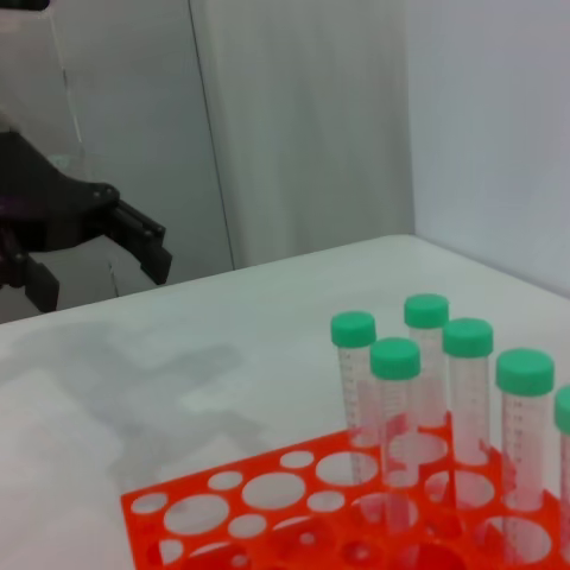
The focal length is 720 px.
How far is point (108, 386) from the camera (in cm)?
62.7
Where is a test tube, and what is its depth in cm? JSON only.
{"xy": [468, 337], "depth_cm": 32.6}
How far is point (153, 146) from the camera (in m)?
1.909
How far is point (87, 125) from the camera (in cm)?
187.1
